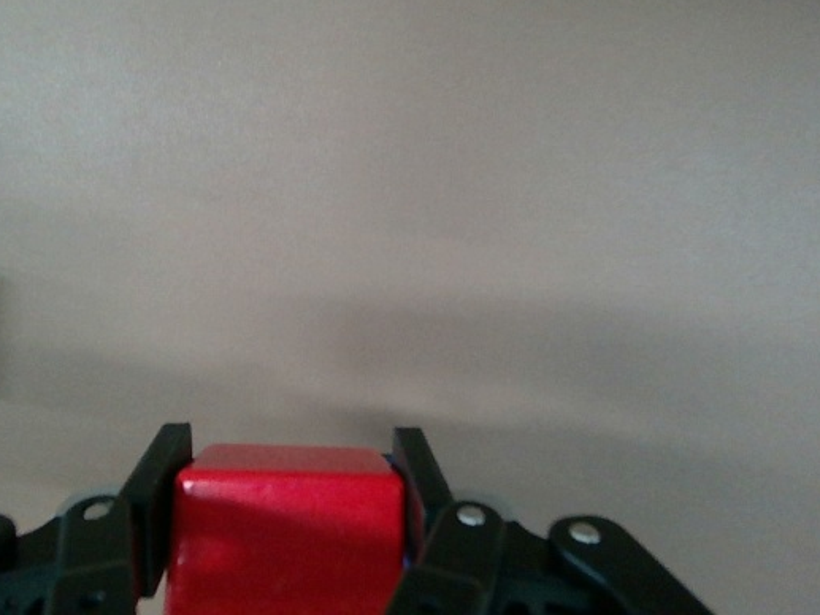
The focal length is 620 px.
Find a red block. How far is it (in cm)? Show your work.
Position in the image: (283, 528)
Opposite edges: (173, 529), (403, 529)
Size in the image = 403 - 173 = 230 px
True size: about 5.1 cm
Depth = focal length * true size / size in the image = 620 * 5.1 / 230 = 13.7 cm
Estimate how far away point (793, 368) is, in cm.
24.7
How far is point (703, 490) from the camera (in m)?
0.250
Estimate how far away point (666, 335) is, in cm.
24.7
